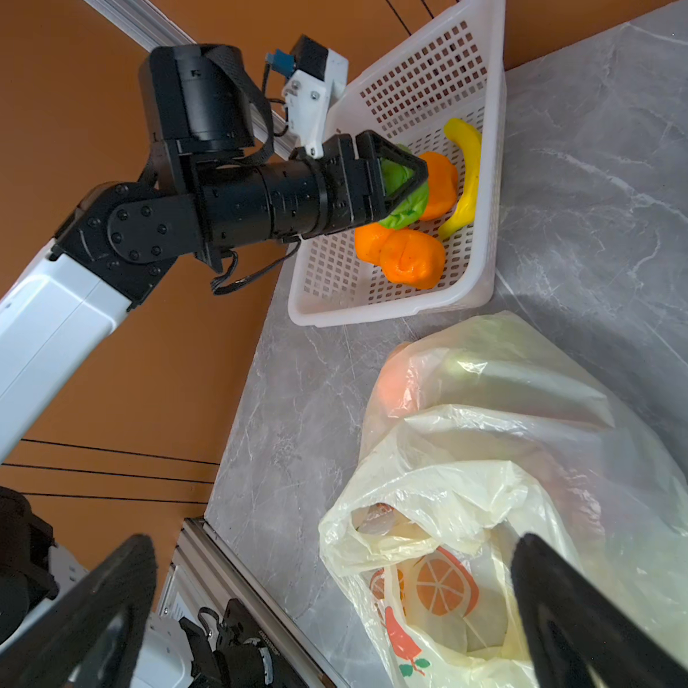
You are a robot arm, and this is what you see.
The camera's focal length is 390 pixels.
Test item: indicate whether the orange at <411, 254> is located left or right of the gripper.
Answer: right
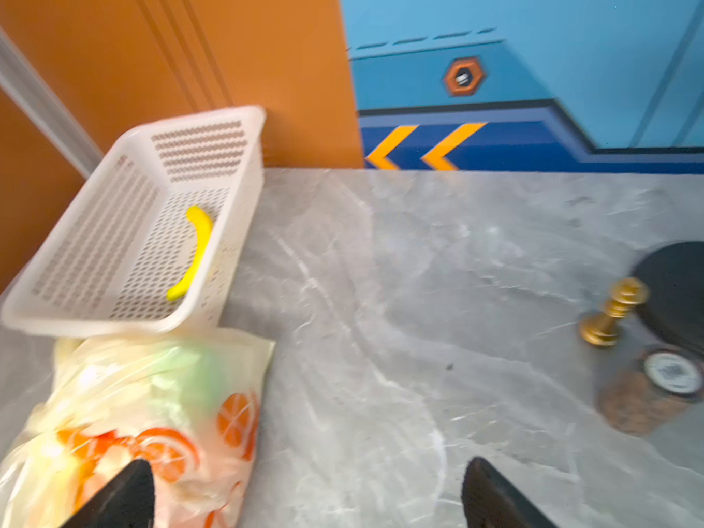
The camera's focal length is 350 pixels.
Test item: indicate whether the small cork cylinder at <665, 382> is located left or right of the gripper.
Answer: right
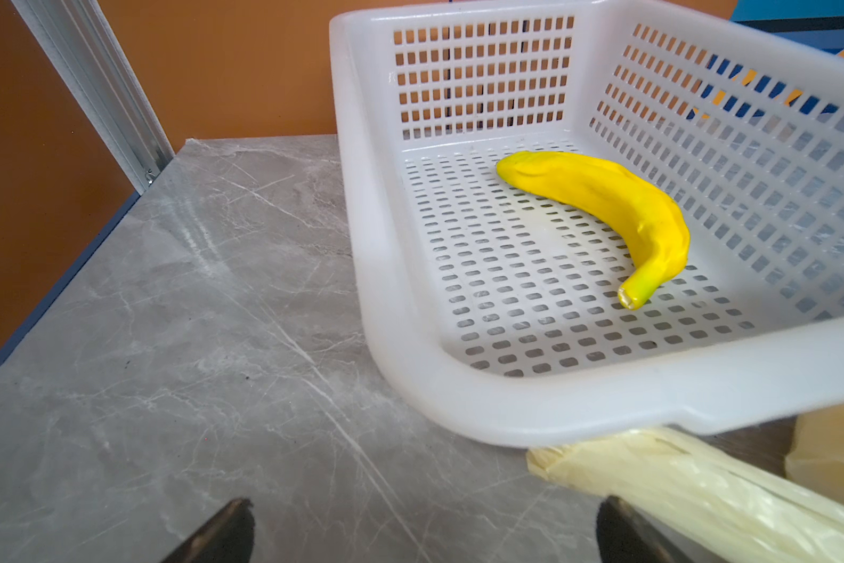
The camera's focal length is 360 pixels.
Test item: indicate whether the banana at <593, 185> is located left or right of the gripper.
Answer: right
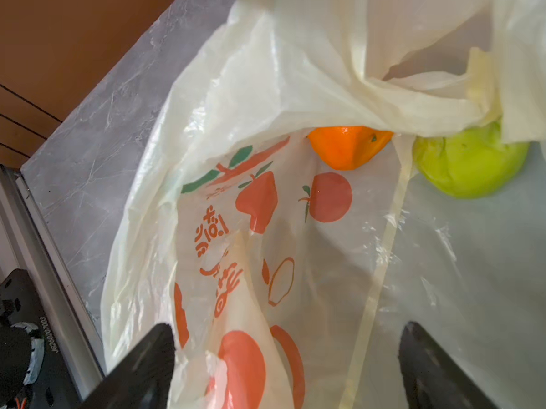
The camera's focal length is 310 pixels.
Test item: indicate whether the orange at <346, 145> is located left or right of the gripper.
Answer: right
